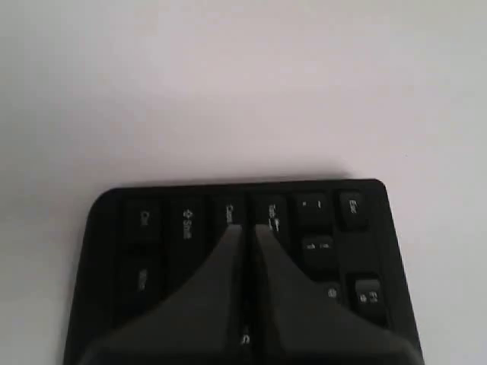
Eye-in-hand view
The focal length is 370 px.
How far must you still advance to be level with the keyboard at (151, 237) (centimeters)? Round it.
4 centimeters.
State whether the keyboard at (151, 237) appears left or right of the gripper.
Left.
